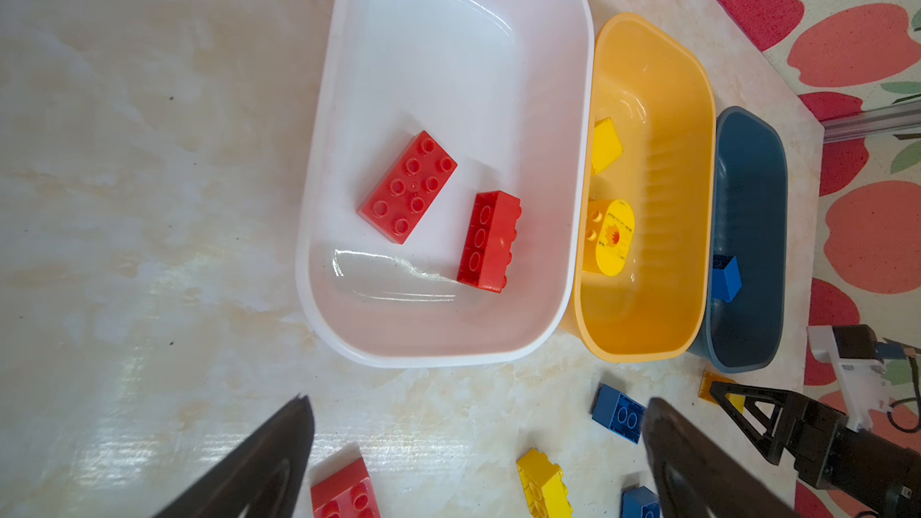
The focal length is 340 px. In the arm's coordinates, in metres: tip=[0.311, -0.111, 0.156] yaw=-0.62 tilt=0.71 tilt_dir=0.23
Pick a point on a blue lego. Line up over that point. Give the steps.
Blue lego: at (726, 279)
Going straight down, the gripper lands at: (381, 331)
Offset right in the image ≈ 0.390 m
Offset up in the image ≈ -0.001 m
Image right, in the arm's axes = (cos(yaw), sin(yaw)) = (cos(-0.62), sin(-0.62)) = (0.814, -0.581)
Image up, in the arm's axes = (-sin(yaw), cos(yaw)) = (0.581, 0.814)
Move = offset right × image right + offset up × image up = 0.390 × (0.814, -0.581) + (-0.001) × (0.581, 0.814) = (0.317, -0.227) m
New position = tip + move = (0.311, -0.111) + (0.317, -0.227) = (0.628, -0.338) m
Length of the move = √(0.317² + (-0.227)²) = 0.390 m
Lined up before moving (within 0.02 m)? 0.390 ≥ 0.02, so no
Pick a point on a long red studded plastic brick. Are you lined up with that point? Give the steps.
Long red studded plastic brick: at (394, 207)
Going straight down, the gripper lands at: (381, 331)
Offset right in the image ≈ 0.014 m
Offset up in the image ≈ 0.064 m
Image right, in the arm's axes = (cos(yaw), sin(yaw)) = (cos(-0.62), sin(-0.62)) = (0.814, -0.581)
Image up, in the arm's axes = (-sin(yaw), cos(yaw)) = (0.581, 0.814)
Move = offset right × image right + offset up × image up = 0.014 × (0.814, -0.581) + 0.064 × (0.581, 0.814) = (0.049, 0.044) m
New position = tip + move = (0.311, -0.111) + (0.049, 0.044) = (0.360, -0.067) m
Length of the move = √(0.049² + 0.044²) = 0.066 m
Lined up (within 0.02 m)? 0.066 ≥ 0.02, so no
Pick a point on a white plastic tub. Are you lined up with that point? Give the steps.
White plastic tub: at (458, 57)
Going straight down, the gripper lands at: (381, 331)
Offset right in the image ≈ 0.066 m
Offset up in the image ≈ 0.171 m
Image right, in the arm's axes = (cos(yaw), sin(yaw)) = (cos(-0.62), sin(-0.62)) = (0.814, -0.581)
Image up, in the arm's axes = (-sin(yaw), cos(yaw)) = (0.581, 0.814)
Move = offset right × image right + offset up × image up = 0.066 × (0.814, -0.581) + 0.171 × (0.581, 0.814) = (0.153, 0.101) m
New position = tip + move = (0.311, -0.111) + (0.153, 0.101) = (0.464, -0.010) m
Length of the move = √(0.153² + 0.101²) = 0.183 m
Lined up (within 0.02 m)? 0.183 ≥ 0.02, so no
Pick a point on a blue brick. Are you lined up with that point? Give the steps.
Blue brick: at (641, 504)
Going straight down, the gripper lands at: (381, 331)
Offset right in the image ≈ 0.257 m
Offset up in the image ≈ -0.194 m
Image right, in the arm's axes = (cos(yaw), sin(yaw)) = (cos(-0.62), sin(-0.62)) = (0.814, -0.581)
Image up, in the arm's axes = (-sin(yaw), cos(yaw)) = (0.581, 0.814)
Move = offset right × image right + offset up × image up = 0.257 × (0.814, -0.581) + (-0.194) × (0.581, 0.814) = (0.096, -0.307) m
New position = tip + move = (0.311, -0.111) + (0.096, -0.307) = (0.407, -0.418) m
Length of the move = √(0.096² + (-0.307)²) = 0.322 m
Lined up (within 0.02 m)? 0.322 ≥ 0.02, so no
